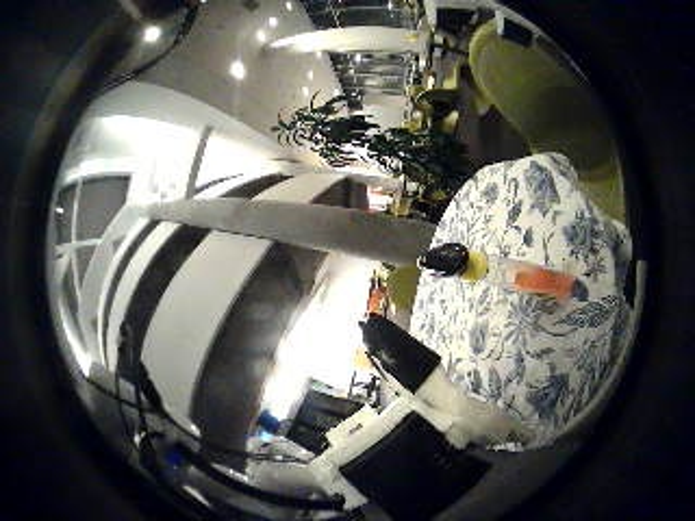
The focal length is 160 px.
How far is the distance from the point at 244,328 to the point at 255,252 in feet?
3.34

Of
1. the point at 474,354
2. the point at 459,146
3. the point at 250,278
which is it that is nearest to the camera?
the point at 474,354

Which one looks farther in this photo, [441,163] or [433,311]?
[441,163]

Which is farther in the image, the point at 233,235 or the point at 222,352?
the point at 233,235

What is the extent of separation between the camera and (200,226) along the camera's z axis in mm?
2473

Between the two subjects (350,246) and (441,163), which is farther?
(350,246)

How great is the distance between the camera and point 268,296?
2250 millimetres

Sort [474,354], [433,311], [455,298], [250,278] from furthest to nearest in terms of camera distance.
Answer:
[250,278] → [433,311] → [455,298] → [474,354]

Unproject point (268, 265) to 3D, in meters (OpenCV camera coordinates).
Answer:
(-1.082, 0.120, 2.164)

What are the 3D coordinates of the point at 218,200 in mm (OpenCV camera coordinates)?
(-2212, -979, 2318)

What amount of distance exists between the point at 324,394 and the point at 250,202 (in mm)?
4219

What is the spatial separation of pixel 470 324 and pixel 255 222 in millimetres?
2504

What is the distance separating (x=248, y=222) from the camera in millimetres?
2162

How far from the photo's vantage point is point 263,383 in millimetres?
2310

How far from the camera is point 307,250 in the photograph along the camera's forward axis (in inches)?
125.42

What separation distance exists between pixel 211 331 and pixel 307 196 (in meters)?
2.88

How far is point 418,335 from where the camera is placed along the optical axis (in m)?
0.71

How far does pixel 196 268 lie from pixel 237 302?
94.0 cm

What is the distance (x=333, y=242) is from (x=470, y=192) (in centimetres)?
167.2

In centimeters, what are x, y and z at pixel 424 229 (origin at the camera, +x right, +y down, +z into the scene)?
(92.5, -33.5, 183.4)

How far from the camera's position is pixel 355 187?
17.771 feet

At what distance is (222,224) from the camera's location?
88.84 inches

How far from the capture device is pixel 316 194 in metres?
3.38
